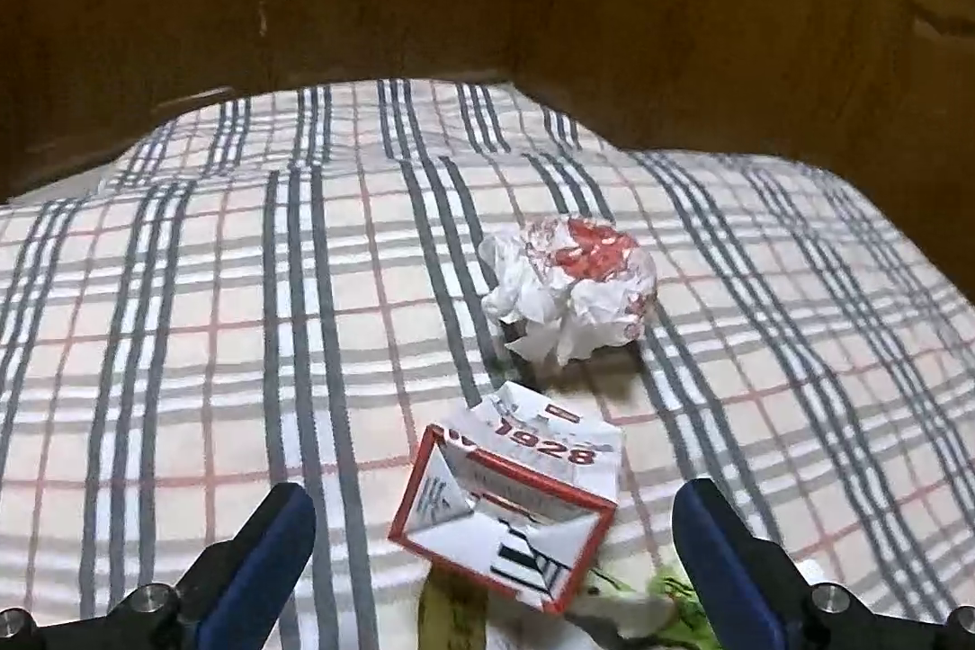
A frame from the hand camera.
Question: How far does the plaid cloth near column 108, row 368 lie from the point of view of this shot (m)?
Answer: Estimated at 0.202 metres.

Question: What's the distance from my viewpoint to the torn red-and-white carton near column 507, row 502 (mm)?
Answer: The depth is 119 millimetres.

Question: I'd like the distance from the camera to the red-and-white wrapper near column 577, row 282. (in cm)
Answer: I'd say 20.6 centimetres.

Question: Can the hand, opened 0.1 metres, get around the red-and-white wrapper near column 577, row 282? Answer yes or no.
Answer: Yes.

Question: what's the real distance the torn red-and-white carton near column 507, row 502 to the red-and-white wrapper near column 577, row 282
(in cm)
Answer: Close to 10.8 centimetres.

